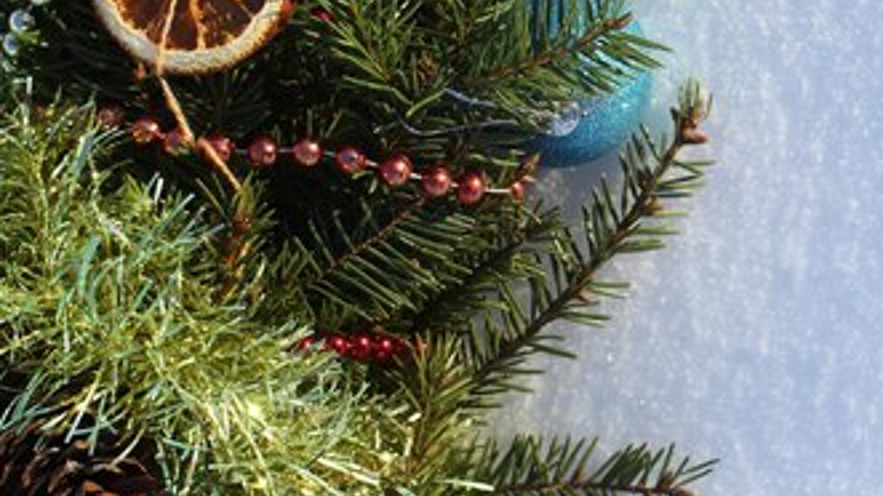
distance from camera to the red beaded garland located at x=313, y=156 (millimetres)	723
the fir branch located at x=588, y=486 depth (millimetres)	771
